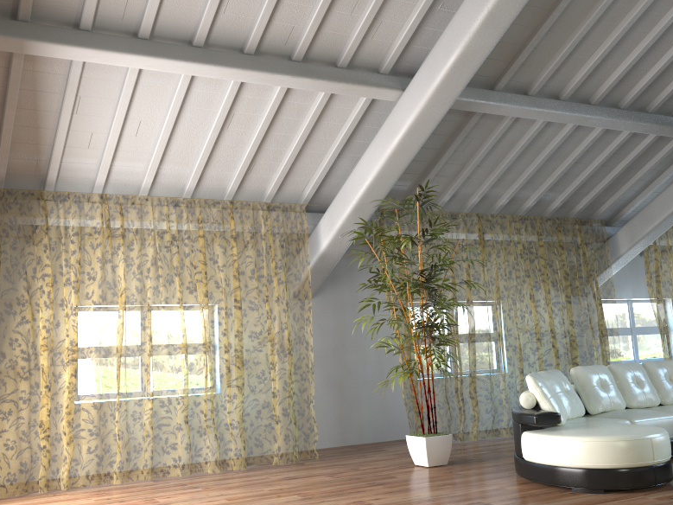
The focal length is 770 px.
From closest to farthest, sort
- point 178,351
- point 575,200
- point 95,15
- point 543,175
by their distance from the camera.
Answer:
point 95,15 → point 543,175 → point 575,200 → point 178,351

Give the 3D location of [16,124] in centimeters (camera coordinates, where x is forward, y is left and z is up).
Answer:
(613, 260, 104)

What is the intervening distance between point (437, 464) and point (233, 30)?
407 cm

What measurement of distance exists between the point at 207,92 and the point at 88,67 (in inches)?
39.7

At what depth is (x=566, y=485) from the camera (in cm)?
537

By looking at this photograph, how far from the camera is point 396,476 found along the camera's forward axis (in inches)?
250

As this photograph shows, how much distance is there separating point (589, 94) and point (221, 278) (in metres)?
6.53

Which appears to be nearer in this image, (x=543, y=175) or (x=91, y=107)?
(x=91, y=107)

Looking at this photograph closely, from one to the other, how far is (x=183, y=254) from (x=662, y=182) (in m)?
7.86

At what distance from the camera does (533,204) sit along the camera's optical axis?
30.7ft

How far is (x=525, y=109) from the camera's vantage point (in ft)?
24.2

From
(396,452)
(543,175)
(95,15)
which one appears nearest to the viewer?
(95,15)

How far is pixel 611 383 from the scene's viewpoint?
22.9 feet

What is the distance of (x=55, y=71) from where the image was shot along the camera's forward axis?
228 inches

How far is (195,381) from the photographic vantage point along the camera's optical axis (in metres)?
13.0

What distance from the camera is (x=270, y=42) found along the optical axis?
614 centimetres

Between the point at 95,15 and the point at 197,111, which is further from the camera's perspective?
the point at 197,111

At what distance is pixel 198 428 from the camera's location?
12.7 meters

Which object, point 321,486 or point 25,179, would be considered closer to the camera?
point 321,486

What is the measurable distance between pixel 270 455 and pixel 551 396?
717 cm

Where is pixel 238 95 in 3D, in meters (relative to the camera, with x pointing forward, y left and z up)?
(6.54, 0.84, 1.35)

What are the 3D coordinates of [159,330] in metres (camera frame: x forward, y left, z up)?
(13.25, 3.07, -1.35)

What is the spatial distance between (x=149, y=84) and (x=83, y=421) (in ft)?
27.8
